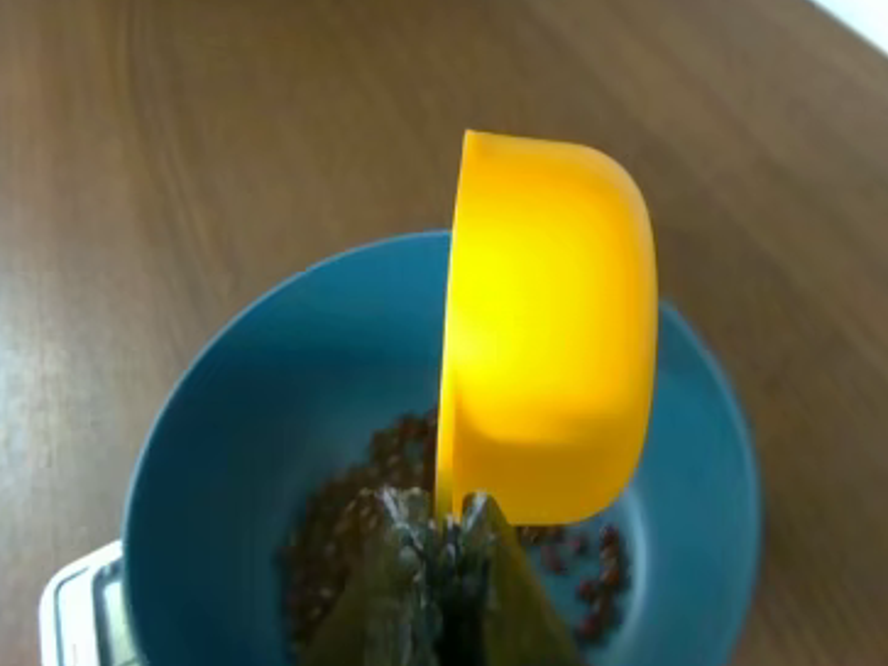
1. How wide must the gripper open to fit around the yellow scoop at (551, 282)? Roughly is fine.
roughly 3 cm
